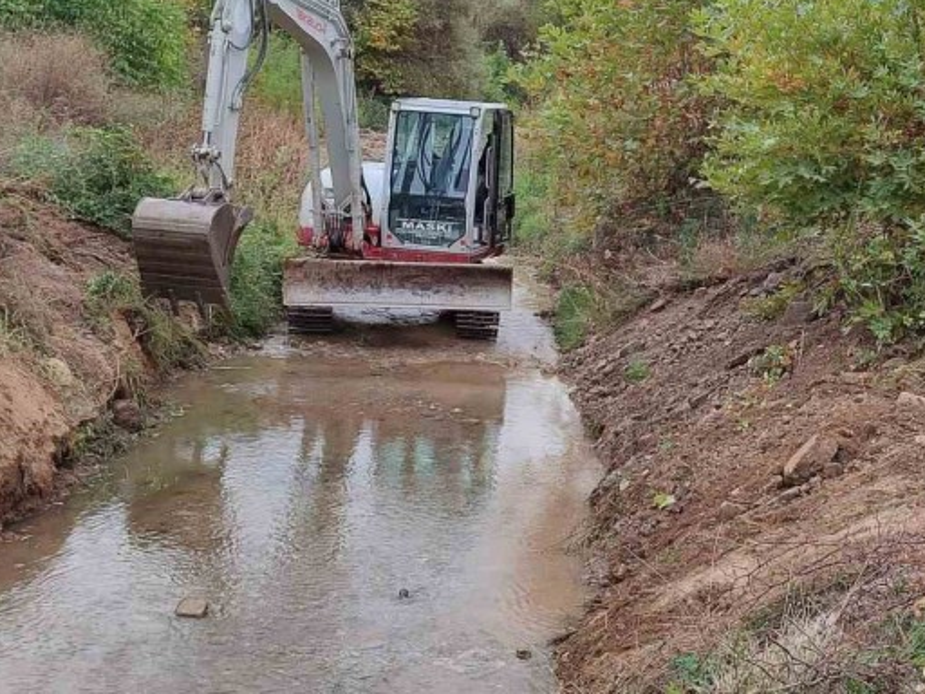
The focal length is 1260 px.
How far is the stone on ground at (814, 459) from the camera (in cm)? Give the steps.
Opposite edges: (782, 482), (839, 436)
Physical size: about 40.5 cm
Size in pixels = sqrt((839 - 782)^2 + (482 - 436)^2) = 73 px
Depth = focal length * physical size / size in pixels = 1260 * 40.5 / 73 = 699.0 cm
